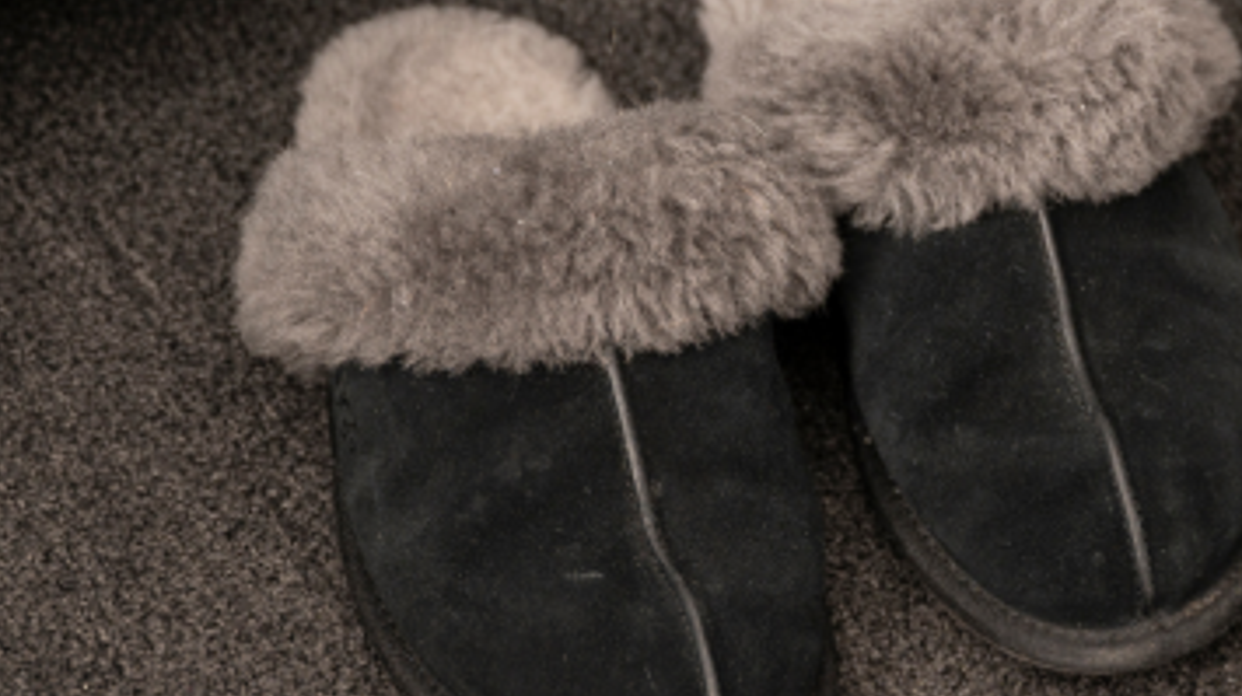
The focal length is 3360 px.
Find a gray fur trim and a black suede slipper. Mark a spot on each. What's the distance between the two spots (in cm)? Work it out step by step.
Gray fur trim: pixel (530, 246), depth ≈ 87.5 cm
Black suede slipper: pixel (558, 414), depth ≈ 88.0 cm
Difference across the image ≈ 4.5 cm
Depth difference = 88.0 − 87.5 = 0.5 cm
Distance = √(difference across the image² + depth difference²) = √(4.5² + 0.5²) = 4.5 cm
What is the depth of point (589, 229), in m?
0.88
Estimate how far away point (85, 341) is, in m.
0.97
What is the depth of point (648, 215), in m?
0.88
